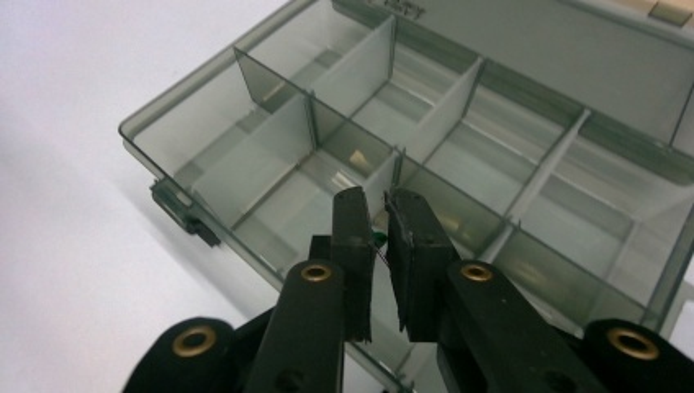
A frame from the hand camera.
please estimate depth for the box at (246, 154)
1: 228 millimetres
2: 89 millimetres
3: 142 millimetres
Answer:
3
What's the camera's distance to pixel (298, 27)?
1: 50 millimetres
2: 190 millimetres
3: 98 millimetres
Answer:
2
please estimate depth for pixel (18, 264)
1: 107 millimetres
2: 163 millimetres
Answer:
2
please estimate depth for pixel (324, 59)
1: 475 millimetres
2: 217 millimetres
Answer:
2
